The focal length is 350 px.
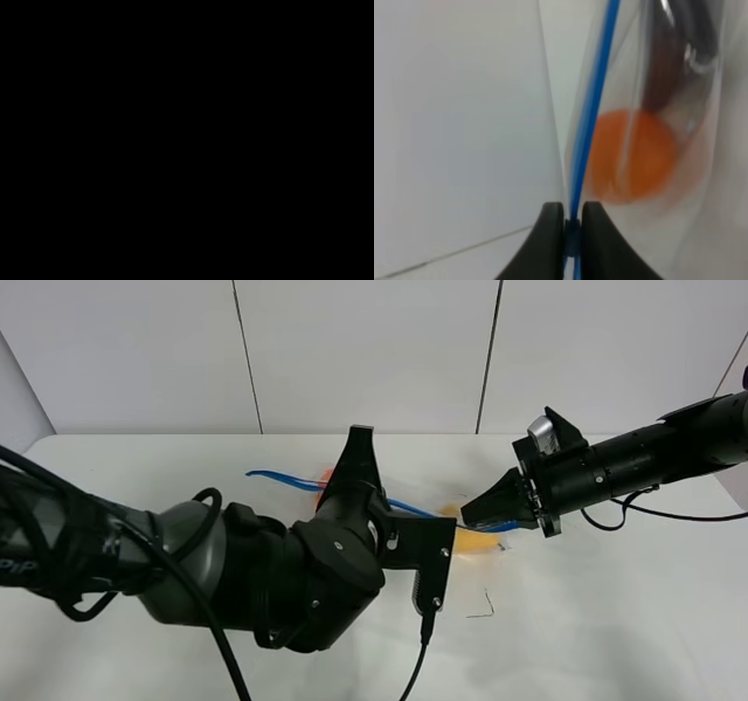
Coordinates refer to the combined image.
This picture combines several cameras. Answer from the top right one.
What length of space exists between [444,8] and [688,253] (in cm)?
35.9

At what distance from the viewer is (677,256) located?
1.101 feet

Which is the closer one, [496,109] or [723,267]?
[723,267]

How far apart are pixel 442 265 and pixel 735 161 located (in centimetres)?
35.0

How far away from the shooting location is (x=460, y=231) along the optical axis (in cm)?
44.3

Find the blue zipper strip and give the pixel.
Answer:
(594, 111)

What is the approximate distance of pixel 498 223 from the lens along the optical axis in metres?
0.461

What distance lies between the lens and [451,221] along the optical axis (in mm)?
436

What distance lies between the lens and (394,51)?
1.272 feet

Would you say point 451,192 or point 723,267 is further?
point 451,192

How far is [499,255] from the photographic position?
46.8 centimetres

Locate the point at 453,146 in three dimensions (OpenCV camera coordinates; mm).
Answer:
(-128, 10, 425)

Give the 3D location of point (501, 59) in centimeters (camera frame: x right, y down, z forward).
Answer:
(-7.3, -9.6, 43.6)

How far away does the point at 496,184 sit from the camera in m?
0.453

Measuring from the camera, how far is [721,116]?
0.247 m

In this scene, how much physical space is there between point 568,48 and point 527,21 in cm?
8.0
